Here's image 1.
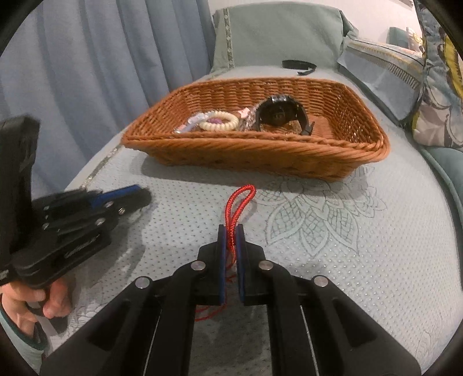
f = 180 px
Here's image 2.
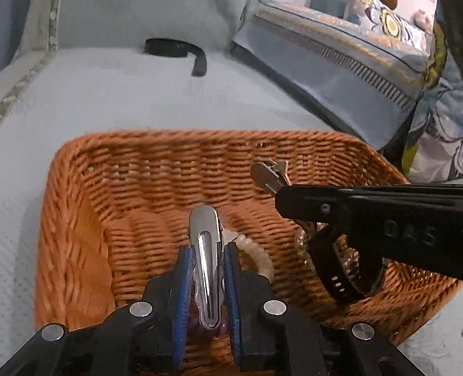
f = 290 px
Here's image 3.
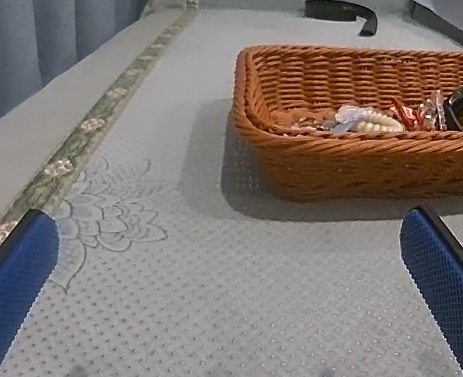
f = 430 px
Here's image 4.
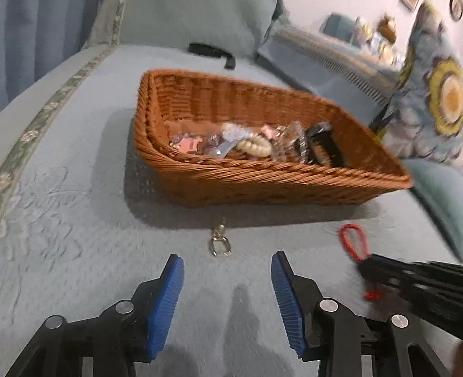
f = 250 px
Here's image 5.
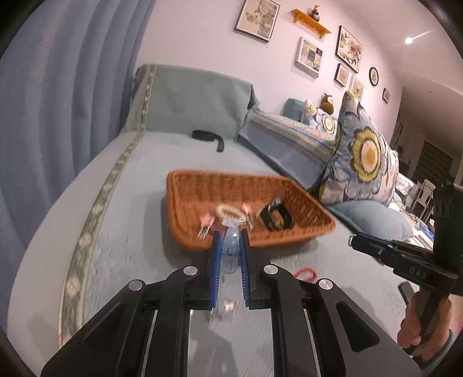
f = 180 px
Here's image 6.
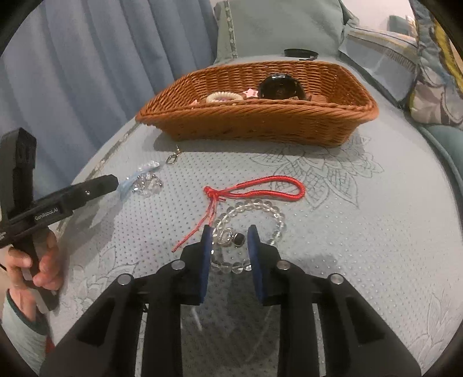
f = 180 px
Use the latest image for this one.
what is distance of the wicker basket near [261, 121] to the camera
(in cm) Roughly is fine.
It's 16 cm away.
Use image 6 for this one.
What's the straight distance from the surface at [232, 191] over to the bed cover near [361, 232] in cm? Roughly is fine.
They're about 12 cm apart.
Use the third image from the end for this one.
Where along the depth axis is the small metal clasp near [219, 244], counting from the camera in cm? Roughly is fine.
I'd say 17 cm.
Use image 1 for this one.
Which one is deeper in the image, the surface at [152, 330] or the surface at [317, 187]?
The more distant is the surface at [317, 187].
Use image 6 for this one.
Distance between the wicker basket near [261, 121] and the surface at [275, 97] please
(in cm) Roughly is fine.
My estimate is 7 cm.
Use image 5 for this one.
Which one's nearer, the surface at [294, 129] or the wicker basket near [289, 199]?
The wicker basket near [289, 199] is closest.
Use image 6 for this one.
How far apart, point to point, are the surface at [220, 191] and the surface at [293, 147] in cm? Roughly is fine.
I'd say 9 cm.
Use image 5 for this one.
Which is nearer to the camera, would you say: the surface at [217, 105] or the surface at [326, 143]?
The surface at [326, 143], it seems.
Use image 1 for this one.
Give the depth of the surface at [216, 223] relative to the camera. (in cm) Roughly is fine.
Its depth is about 15 cm.
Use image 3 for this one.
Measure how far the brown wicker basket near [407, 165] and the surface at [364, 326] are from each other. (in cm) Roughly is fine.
Roughly 11 cm.
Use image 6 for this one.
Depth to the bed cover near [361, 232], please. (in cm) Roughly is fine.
Depth: 11 cm.
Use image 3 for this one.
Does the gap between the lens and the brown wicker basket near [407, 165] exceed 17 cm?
Yes.
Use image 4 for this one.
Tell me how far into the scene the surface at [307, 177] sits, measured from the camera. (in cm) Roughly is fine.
Somewhere near 16 cm.
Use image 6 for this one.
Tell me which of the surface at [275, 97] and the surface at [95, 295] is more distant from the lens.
The surface at [275, 97] sits farther back.
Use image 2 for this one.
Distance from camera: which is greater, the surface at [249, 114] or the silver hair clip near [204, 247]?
The surface at [249, 114] is deeper.
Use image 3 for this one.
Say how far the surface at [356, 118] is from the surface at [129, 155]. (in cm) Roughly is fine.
Estimated: 18 cm.
